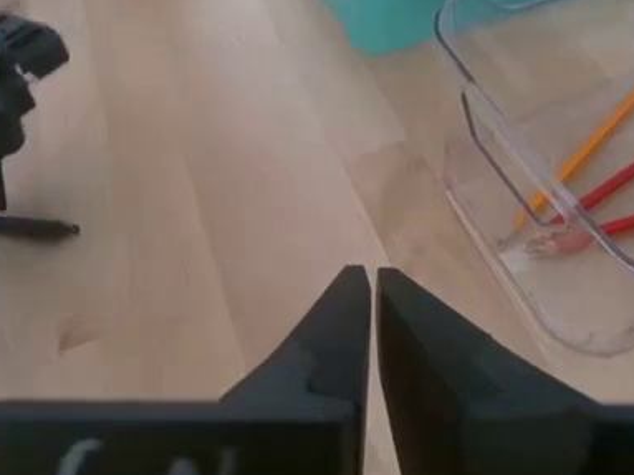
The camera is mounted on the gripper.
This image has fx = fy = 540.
Between the spot at (573,343) and the spot at (619,158), the one lying at greater depth is the spot at (619,158).
In camera coordinates, the spot at (93,254) has a depth of 31.7 cm.
Of the spot at (113,383) and the spot at (452,27), the one in front from the camera's view is the spot at (113,383).
The photo places the spot at (159,17) at a depth of 42.2 cm.
distance from the spot at (452,27) to the spot at (133,280) is roughly 27.3 cm
